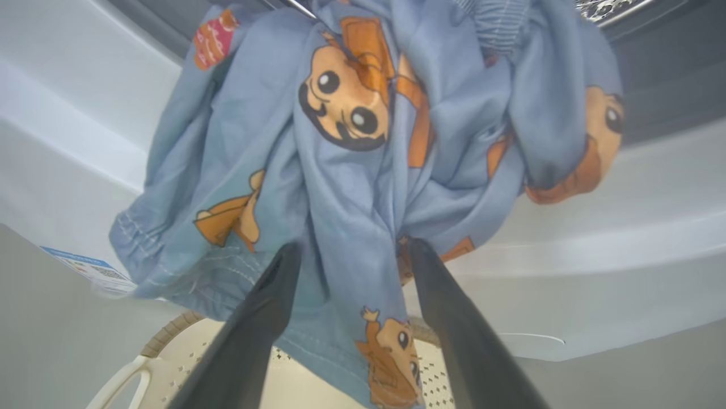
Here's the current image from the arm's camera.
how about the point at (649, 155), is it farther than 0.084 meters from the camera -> Yes.
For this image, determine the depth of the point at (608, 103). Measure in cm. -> 7.1 centimeters.
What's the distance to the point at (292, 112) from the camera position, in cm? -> 8.5 centimeters.
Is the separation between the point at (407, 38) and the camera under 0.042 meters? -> No.
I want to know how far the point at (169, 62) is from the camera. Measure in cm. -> 10.8 centimeters.
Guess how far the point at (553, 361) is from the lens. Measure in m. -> 0.357 meters.
